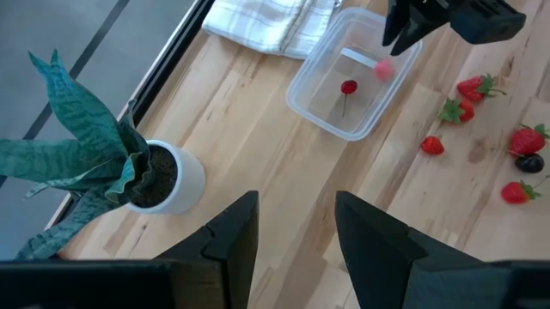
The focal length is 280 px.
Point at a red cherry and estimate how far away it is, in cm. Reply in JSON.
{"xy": [348, 87], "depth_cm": 39.8}
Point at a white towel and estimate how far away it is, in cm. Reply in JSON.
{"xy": [278, 27], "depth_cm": 43.0}
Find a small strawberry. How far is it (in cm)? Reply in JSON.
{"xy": [474, 88], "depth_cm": 36.1}
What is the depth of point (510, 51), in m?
0.38
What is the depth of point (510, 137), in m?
0.36
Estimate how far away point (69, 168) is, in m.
0.30
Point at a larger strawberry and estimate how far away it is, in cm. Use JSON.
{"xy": [528, 142], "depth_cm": 33.3}
